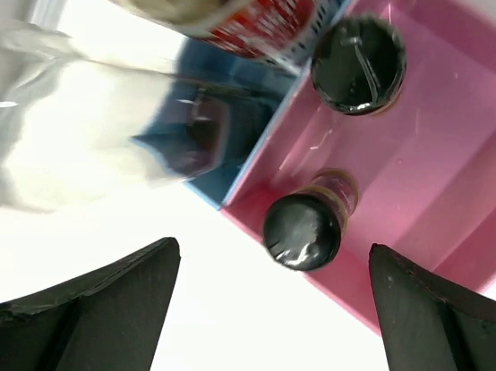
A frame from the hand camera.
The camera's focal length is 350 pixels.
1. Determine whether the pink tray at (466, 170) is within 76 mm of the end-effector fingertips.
No
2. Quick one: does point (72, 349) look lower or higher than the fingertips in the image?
Lower
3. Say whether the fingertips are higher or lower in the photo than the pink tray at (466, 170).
Lower
